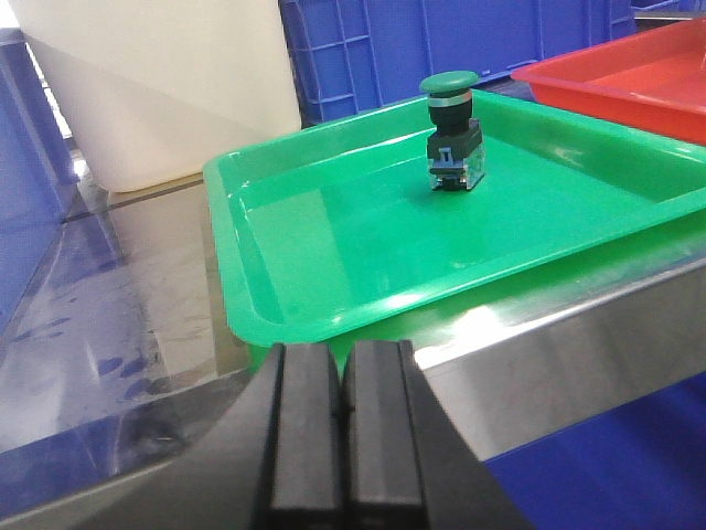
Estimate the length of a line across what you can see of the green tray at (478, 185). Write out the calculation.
Actual span ≈ 26.0 cm
Opposite edges: (220, 263), (651, 134)
Span in the image = √((651 − 220)² + (263 − 134)²) = 450 px
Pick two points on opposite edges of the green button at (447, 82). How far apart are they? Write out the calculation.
Actual span ≈ 3.8 cm
Opposite edges: (419, 87), (478, 77)
Span in the image = √((478 − 419)² + (87 − 77)²) = 60 px
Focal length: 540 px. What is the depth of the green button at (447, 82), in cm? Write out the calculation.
Distance from the camera = focal length × actual span / span in the image = 540 × 3.8 / 60 = 34.2 cm
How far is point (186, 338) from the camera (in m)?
0.290
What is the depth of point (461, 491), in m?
0.071
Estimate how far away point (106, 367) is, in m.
0.281
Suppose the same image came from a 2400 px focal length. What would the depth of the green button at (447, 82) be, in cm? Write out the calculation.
Distance from the camera = focal length × actual span / span in the image = 2400 × 3.8 / 60 = 152.0 cm
